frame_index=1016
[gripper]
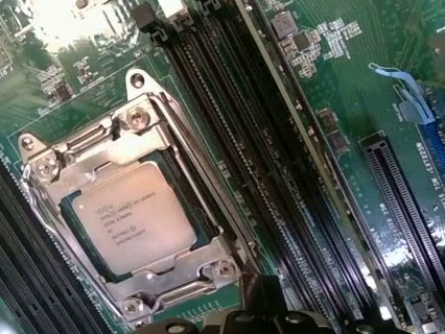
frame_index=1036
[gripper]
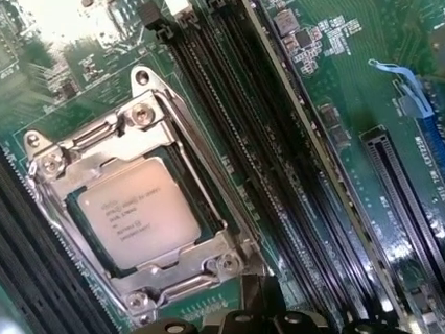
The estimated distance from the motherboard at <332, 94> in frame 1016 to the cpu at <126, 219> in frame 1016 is 93 mm.
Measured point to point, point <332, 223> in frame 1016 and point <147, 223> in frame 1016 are 73 mm apart.
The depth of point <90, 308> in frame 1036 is 190 mm.
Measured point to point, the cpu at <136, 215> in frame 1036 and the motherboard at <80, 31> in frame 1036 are 75 mm apart.
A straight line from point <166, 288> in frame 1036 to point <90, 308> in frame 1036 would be 41 mm long.
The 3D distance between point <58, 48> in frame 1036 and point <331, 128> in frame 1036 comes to 111 mm.
